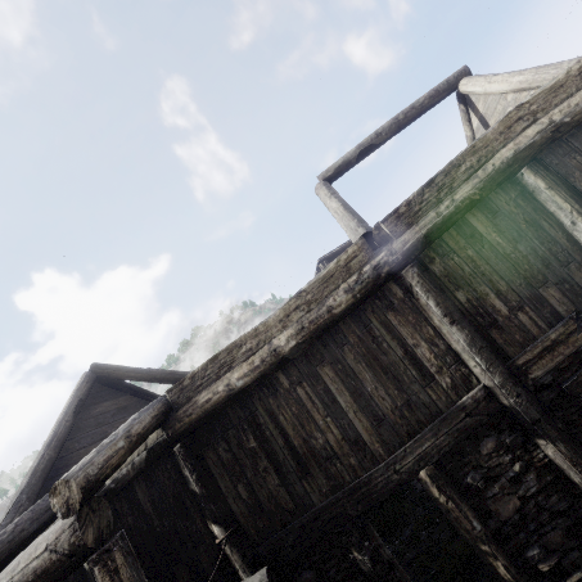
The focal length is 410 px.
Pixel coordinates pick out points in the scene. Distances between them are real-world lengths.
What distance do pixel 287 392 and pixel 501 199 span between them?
181 inches

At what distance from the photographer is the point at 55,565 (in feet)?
16.8

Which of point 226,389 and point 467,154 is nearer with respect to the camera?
point 467,154

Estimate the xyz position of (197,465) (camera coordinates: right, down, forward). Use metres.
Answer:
(-1.48, 2.81, 7.09)

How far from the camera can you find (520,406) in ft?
18.5

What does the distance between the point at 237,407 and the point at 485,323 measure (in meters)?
4.20

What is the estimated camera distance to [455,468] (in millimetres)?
5993

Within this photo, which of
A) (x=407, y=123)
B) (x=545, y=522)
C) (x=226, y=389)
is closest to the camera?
(x=545, y=522)

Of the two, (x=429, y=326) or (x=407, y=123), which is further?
(x=407, y=123)

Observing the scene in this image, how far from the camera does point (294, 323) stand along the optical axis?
272 inches

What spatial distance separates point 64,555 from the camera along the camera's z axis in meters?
5.09

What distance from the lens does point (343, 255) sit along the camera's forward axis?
6748 millimetres

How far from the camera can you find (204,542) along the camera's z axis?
7.05m

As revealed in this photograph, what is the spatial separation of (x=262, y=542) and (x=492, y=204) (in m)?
6.38

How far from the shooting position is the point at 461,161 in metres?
6.24

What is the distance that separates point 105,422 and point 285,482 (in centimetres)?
827

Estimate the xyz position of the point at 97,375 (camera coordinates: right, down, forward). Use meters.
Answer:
(-5.94, 2.56, 13.59)

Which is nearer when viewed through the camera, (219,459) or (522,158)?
(522,158)

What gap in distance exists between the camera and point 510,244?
5.95 m

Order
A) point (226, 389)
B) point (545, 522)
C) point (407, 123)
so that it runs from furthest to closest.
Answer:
point (407, 123)
point (226, 389)
point (545, 522)

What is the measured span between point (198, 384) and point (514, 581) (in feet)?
17.8

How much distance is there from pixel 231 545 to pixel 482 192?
6745 millimetres

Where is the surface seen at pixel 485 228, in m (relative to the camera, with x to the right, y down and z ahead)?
(3.02, -0.98, 6.08)
